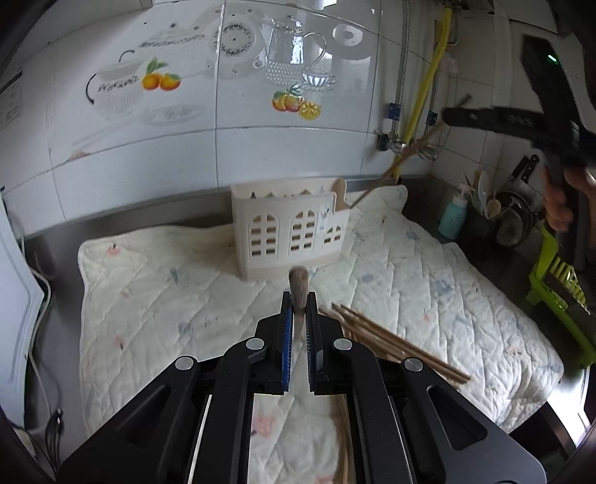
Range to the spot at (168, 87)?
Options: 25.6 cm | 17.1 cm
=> 25.6 cm
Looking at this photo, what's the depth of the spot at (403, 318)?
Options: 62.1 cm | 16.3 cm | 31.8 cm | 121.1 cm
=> 31.8 cm
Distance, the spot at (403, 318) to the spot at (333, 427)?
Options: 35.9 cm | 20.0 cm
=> 20.0 cm
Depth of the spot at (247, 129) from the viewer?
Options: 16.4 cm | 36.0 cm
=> 36.0 cm
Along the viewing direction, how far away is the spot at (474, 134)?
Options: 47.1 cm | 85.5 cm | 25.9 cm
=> 47.1 cm
